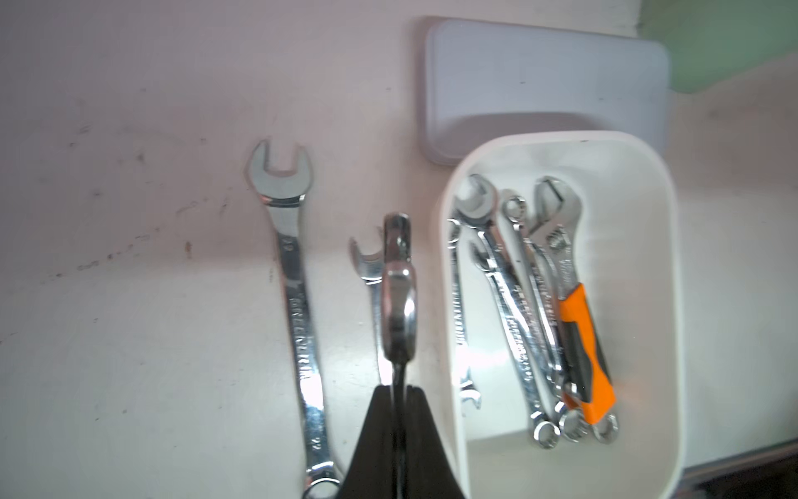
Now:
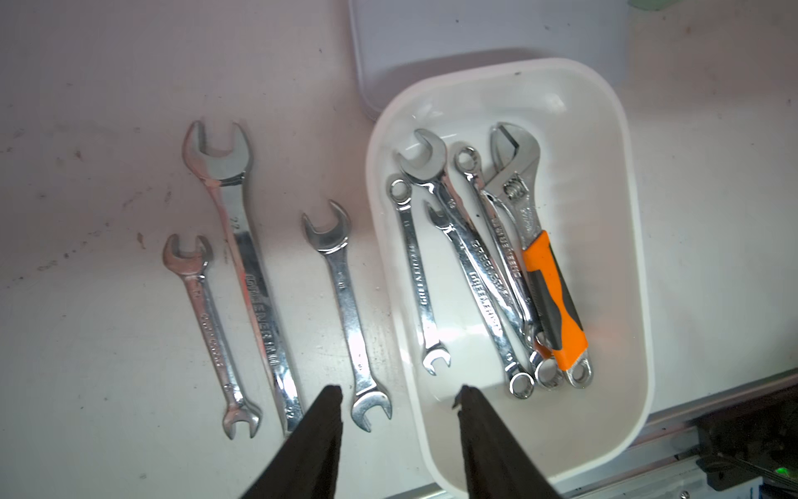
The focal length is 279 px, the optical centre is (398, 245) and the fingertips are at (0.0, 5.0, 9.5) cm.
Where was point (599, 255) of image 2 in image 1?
[634, 313]
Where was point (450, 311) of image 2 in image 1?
[483, 352]
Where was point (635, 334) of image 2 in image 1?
[668, 397]
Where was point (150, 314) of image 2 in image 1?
[185, 326]
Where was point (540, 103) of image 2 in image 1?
[593, 167]
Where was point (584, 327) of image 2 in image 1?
[613, 382]
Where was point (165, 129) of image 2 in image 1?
[229, 143]
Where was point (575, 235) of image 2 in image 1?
[609, 290]
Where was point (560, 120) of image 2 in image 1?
[607, 184]
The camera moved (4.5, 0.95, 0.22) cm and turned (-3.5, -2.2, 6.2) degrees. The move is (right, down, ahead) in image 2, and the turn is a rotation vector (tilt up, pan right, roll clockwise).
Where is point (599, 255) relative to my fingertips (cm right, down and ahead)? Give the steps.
In image 1: (634, 313)
Lens distortion: small
With the camera's turn undone = (634, 313) rotated by (3.5, 2.2, -6.2) degrees = (656, 270)
Parallax in x = 656 − 599 = 57 px
Pixels from centre = 656 − 398 = 258 px
Depth = (focal length × move right − pixels from centre × move ahead) / parallax = (279 × 4.5 − 258 × 0.22) / 57 = (1255.5 − 56.76) / 57 = 1198.74 / 57 = 21.0 cm
Right of the camera = (x − centre x) × depth / focal length = (599 − 398) × 21.0 / 279 = 15.1 cm
Down from the camera = (y − centre y) × depth / focal length = (255 − 245) × 21.0 / 279 = 0.8 cm
Offset = (right, down, depth) − fingertips = (15.1, 0.8, 21.0) − (0.0, 5.0, 9.5) = (15.1, -4.2, 11.5) cm
Would closing now pinch that exact spot? no
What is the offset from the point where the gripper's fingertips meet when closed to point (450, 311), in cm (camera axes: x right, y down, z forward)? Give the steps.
In image 1: (483, 352)
Lens distortion: small
With the camera's turn undone = (483, 352) rotated by (3.5, 2.2, -6.2) degrees = (503, 324)
Parallax in x = 503 − 450 = 53 px
Pixels from centre = 503 − 398 = 105 px
Depth = (focal length × move right − pixels from centre × move ahead) / parallax = (279 × 4.5 − 105 × 0.22) / 53 = (1255.5 − 23.1) / 53 = 1232.4 / 53 = 23.3 cm
Right of the camera ≈ 4.3 cm
Down from the camera ≈ 5.2 cm
Offset = (right, down, depth) − fingertips = (4.3, 5.2, 23.3) − (0.0, 5.0, 9.5) = (4.3, 0.2, 13.8) cm
Would closing now pinch that exact spot? no
